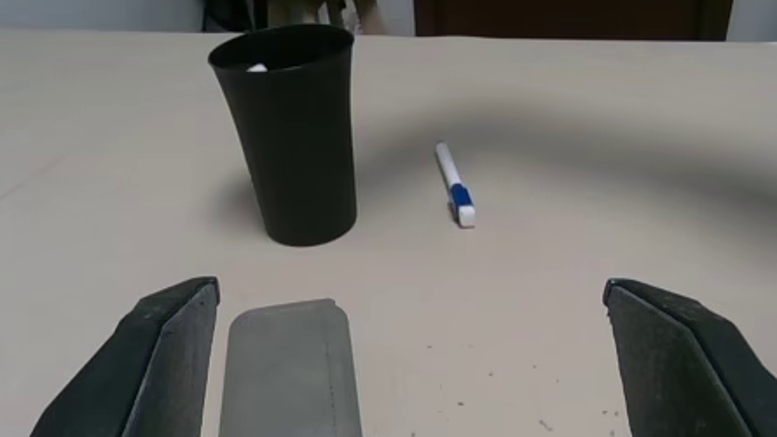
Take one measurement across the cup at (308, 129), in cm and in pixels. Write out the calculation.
True span ≈ 13.0 cm
Edges: (274, 28), (343, 233)
Apparent span = sqrt((343 - 274)^2 + (233 - 28)^2) = 216 px
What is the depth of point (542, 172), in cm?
46.1
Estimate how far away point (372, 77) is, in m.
0.65
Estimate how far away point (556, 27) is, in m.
2.19
